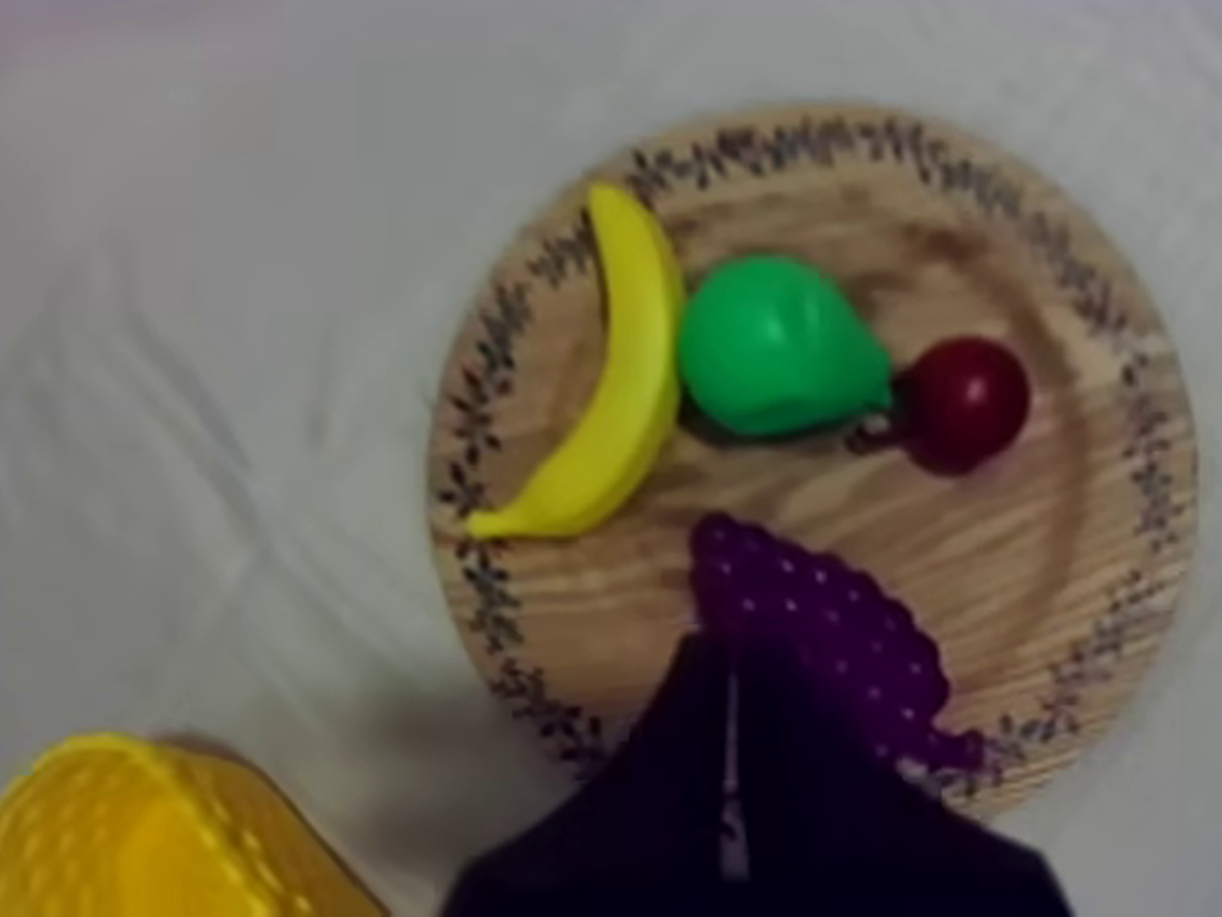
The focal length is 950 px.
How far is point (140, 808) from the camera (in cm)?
38.1
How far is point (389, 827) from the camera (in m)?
0.383
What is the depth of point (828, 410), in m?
0.358
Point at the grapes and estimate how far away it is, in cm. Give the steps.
Pixel: (828, 623)
Opposite edges: (693, 532), (989, 749)
Apparent span = sqrt((989 - 693)^2 + (749 - 532)^2) = 367 px
Real span: about 14.0 cm
Distance from the camera = focal length * real span / apparent span = 950 * 14.0 / 367 = 36.2 cm
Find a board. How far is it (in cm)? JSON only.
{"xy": [1106, 318], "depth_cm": 37.8}
